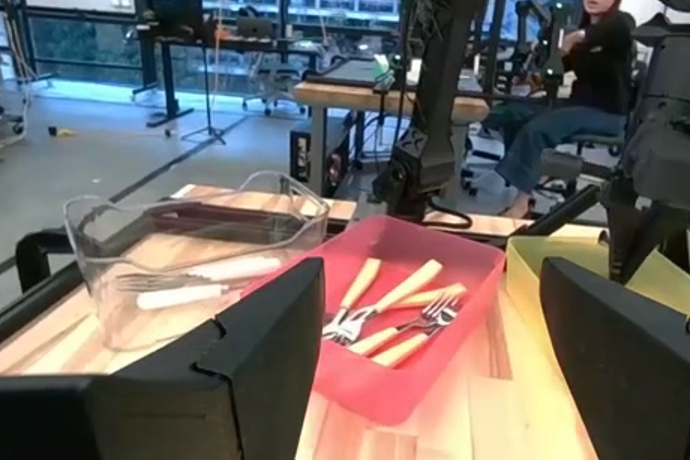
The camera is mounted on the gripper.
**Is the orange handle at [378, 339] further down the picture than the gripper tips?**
yes

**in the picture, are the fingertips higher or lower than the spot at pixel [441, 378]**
higher

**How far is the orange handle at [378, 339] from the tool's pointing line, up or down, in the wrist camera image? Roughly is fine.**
down 25 cm

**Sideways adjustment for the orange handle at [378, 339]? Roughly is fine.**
left 2 cm

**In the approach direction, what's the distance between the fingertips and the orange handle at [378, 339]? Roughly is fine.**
around 31 cm

